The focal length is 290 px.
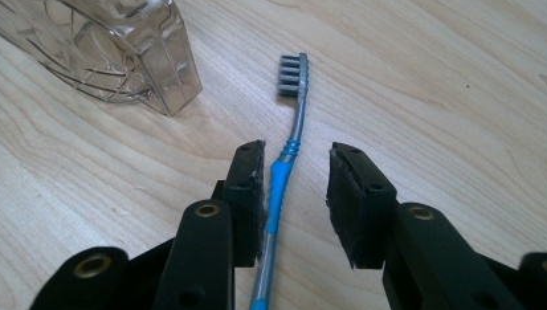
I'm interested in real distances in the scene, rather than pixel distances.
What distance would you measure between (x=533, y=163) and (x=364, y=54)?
12.0 cm

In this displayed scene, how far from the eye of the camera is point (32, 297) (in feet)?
0.456

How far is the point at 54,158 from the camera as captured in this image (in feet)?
0.514

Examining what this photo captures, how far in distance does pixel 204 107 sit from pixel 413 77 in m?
0.132

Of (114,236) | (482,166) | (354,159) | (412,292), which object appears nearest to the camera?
(412,292)

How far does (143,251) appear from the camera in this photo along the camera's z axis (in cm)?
14.7

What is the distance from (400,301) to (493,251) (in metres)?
0.130

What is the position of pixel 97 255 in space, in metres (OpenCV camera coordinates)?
(-0.036, 0.021, 0.059)

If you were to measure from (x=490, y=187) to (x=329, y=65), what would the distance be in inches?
4.70

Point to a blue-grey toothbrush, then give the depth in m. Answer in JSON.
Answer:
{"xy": [285, 175], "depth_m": 0.150}

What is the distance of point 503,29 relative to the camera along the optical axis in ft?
0.646

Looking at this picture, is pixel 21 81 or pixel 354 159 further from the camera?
pixel 21 81

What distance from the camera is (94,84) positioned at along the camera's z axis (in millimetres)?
141

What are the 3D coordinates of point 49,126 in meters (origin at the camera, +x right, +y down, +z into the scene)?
(-0.126, -0.016, 0.161)

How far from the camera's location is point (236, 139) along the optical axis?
0.165 meters

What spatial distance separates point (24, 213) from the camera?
148mm

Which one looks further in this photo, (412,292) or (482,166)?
(482,166)

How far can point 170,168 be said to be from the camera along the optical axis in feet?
0.520
